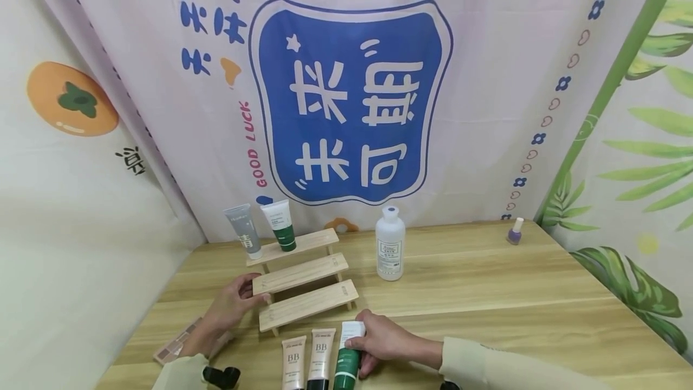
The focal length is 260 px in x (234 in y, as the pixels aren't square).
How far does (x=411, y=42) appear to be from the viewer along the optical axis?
46.8 cm

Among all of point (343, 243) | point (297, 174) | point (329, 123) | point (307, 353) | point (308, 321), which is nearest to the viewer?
point (307, 353)

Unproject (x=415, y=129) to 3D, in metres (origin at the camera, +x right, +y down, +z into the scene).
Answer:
(0.143, -0.172, 0.612)

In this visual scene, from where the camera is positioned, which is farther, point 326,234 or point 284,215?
point 326,234

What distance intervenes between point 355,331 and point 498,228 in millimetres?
519

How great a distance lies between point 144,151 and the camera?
0.59 meters

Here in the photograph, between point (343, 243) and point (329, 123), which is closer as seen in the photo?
point (329, 123)

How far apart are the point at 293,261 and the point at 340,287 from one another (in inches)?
4.95

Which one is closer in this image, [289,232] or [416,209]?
[289,232]

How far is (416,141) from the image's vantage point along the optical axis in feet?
2.07

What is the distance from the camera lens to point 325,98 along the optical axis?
0.53m

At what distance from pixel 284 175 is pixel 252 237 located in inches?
7.80

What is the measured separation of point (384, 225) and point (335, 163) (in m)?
0.22

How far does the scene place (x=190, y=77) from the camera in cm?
52.0

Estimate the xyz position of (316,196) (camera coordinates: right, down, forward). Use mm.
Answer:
(-102, 1, 684)

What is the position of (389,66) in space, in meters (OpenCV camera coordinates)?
(0.063, -0.263, 0.479)

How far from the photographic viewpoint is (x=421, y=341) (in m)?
0.40

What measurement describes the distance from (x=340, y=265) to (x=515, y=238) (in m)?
0.47

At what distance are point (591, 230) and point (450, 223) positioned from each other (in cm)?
31.9

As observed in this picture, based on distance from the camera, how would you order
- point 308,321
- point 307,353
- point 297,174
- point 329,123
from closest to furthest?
point 307,353
point 308,321
point 329,123
point 297,174

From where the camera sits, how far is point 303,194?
67.5 cm

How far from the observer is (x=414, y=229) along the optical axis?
787 millimetres

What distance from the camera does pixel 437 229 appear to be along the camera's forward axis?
2.519 feet
